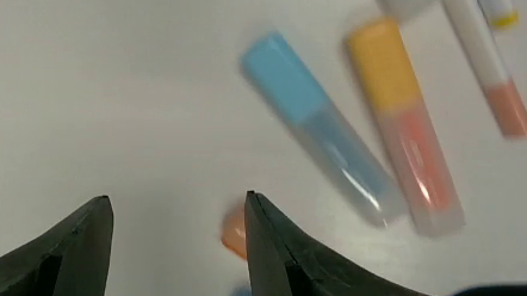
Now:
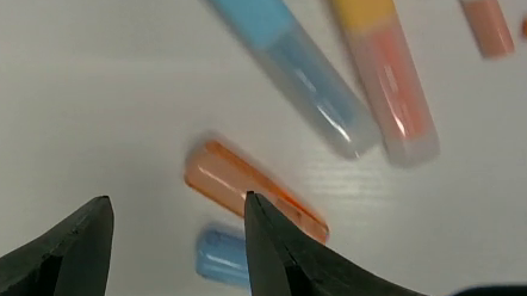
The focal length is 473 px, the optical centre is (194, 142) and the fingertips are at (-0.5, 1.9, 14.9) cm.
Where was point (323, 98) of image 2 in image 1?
[354, 170]
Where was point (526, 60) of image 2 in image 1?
out of view
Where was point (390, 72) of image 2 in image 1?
[416, 148]
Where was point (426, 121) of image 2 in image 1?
[451, 194]
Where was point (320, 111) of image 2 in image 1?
[350, 181]
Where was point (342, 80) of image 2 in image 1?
[372, 155]
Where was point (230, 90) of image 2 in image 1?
[267, 159]
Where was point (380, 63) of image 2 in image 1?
[407, 141]
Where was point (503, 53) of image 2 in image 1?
[523, 134]
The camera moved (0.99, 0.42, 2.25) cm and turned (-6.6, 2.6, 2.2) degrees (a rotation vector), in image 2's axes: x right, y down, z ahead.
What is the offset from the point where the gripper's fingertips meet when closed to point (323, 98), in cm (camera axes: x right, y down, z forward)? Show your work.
Match in image 1: (354, 170)
Lens distortion: small
Corrected for the turn = (354, 170) rotated by (6.6, -2.6, -2.2) degrees = (330, 110)
Shift in y = 110 - 98 = 12 px
Pixels from centre = 110 - 142 = -32 px
Depth = (focal length * move down - pixels from centre * move ahead) / shift = (473 * 0.42 - (-32) * 2.25) / 12 = (198.66 - (-72)) / 12 = 270.66 / 12 = 22.6 cm
Right of the camera = (x - centre x) * depth / focal length = (323 - 194) * 22.6 / 473 = 6.2 cm
Down from the camera = (y - centre y) * depth / focal length = (98 - 142) * 22.6 / 473 = -2.1 cm
From the fingertips = (right, down, depth) - fingertips = (6.2, -2.1, 22.6) - (-0.5, 1.9, 14.9) = (6.7, -4.0, 7.7) cm
Between the fingers? no
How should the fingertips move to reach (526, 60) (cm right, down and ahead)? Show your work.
Match in image 1: out of view, so can't triangulate
Depth: about 22.9 cm
Right of the camera: about 16.3 cm
Down from the camera: about -4.1 cm
From the fingertips = (right, down, depth) - fingertips = (16.3, -4.1, 22.9) - (-0.5, 1.9, 14.9) = (16.8, -6.0, 8.0) cm
Between the fingers? no
